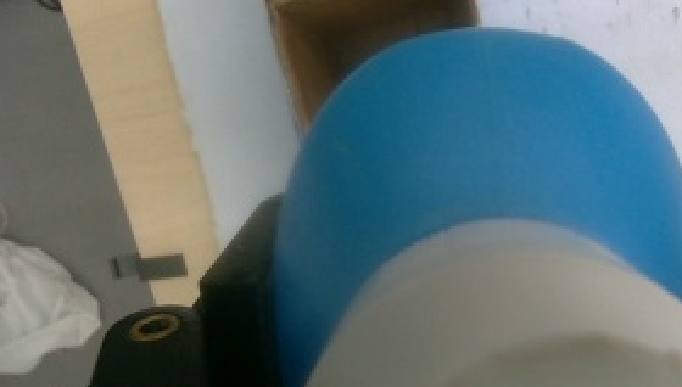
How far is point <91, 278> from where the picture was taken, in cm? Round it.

134 cm.

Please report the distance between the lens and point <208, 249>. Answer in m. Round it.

0.49 m.

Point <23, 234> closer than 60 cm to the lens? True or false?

False.

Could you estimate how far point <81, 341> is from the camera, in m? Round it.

1.31 m.

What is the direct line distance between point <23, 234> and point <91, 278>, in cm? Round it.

19 cm.

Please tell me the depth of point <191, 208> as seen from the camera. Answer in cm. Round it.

49 cm.

